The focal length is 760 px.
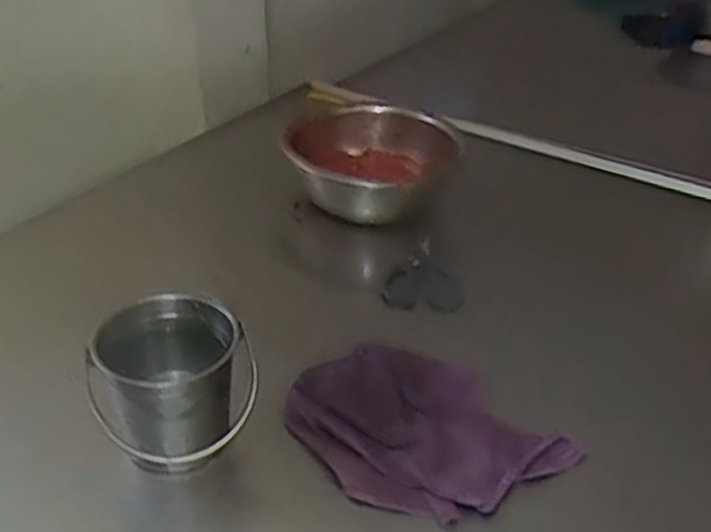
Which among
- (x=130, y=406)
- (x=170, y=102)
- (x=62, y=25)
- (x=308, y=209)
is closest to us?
(x=130, y=406)

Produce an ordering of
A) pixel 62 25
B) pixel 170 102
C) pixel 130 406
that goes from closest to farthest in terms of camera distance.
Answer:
1. pixel 130 406
2. pixel 62 25
3. pixel 170 102

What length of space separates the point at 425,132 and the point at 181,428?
62.6cm

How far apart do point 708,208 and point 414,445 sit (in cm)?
83.4

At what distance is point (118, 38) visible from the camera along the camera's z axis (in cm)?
167.1

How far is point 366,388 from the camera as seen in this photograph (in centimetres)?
81.8

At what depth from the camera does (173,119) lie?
1.837m

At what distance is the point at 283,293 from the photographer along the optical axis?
129.1 cm

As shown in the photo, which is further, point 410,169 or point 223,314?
point 410,169

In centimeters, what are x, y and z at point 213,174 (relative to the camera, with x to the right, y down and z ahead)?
(-22.9, -14.7, 121.6)

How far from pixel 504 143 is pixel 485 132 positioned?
0.039 metres

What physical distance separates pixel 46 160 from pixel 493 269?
1.115 meters

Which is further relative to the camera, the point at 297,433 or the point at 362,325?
the point at 362,325

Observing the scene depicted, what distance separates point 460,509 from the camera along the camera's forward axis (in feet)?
2.356

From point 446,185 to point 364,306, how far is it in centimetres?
23.9

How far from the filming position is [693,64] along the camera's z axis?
195.6 cm

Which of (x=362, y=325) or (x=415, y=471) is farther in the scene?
(x=362, y=325)

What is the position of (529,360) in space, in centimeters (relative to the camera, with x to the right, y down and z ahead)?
(42.5, 23.0, 184.2)

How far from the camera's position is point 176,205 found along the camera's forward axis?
4.261 feet

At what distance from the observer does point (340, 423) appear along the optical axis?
0.786 meters

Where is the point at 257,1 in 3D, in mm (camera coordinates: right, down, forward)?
(-243, -657, 1879)

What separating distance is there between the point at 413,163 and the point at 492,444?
0.569 metres

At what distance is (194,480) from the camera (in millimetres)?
747
